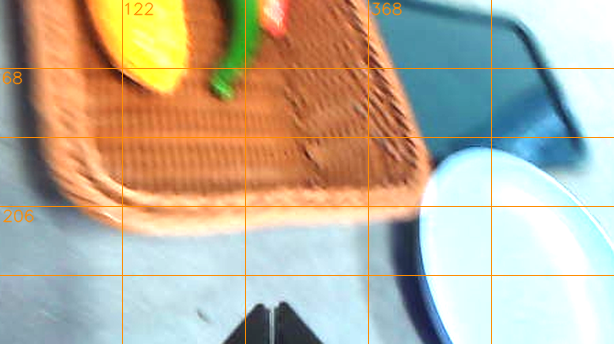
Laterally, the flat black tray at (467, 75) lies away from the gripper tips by 159 millimeters to the right.
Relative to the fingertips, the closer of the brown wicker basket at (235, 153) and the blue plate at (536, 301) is the brown wicker basket.
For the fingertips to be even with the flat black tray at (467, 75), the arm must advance 402 millimeters.
